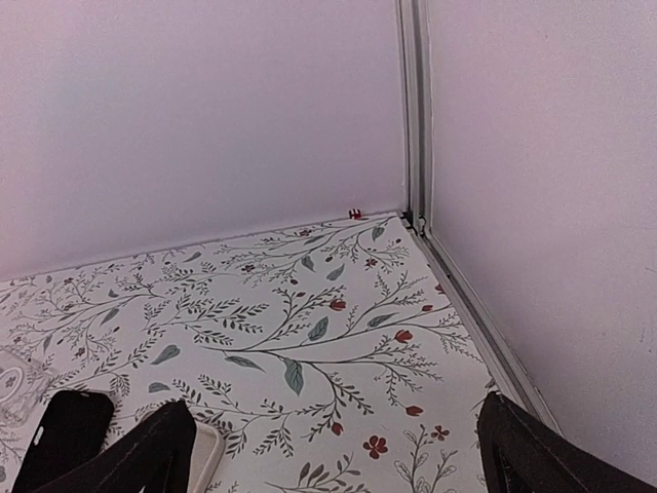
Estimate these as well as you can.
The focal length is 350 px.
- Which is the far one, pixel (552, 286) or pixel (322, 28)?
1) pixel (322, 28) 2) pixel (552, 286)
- 1
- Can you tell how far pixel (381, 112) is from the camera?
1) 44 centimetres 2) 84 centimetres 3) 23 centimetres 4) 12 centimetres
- 1
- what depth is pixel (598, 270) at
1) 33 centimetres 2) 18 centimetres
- 2
